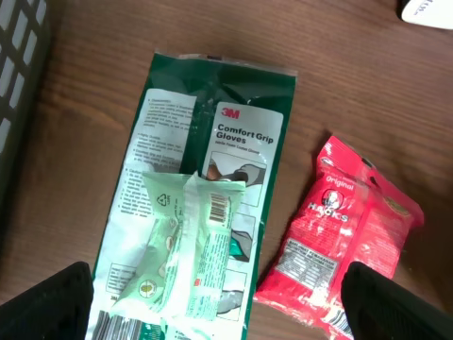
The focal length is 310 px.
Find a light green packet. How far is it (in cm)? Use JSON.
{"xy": [181, 267], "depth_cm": 21.8}
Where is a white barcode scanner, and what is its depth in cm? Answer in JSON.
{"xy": [450, 14], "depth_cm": 33.5}
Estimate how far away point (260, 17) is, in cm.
32.7
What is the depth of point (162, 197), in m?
0.231
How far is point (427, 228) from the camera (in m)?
0.308
